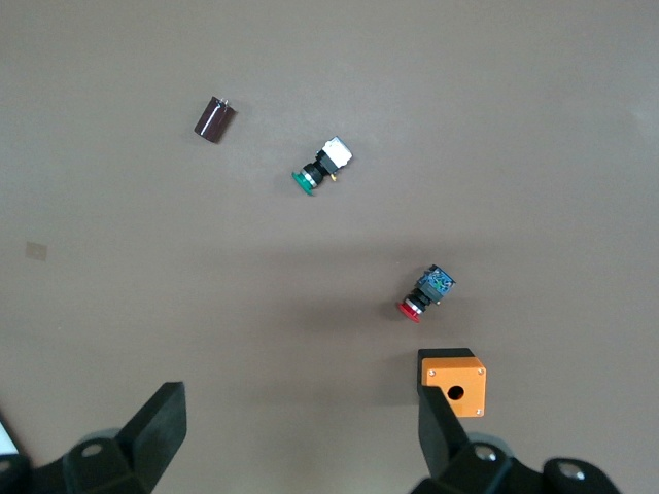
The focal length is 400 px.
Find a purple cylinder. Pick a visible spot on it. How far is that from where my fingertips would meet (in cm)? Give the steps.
Where the fingertips would meet: pixel (305, 393), depth ≈ 16.4 cm
Purple cylinder: pixel (213, 120), depth ≈ 50.3 cm
Ahead = object depth - fingertip depth = 50.3 - 16.4 = 33.9 cm
Right of the fingertips ≈ -13.9 cm
Down from the fingertips ≈ -22.2 cm
Total distance = sqrt(ahead^2 + right^2 + down^2) = sqrt(33.9^2 + (-13.9)^2 + (-22.2)^2) = 42.8 cm
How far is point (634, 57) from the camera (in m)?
0.506
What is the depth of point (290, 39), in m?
0.507
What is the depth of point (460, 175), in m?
0.535
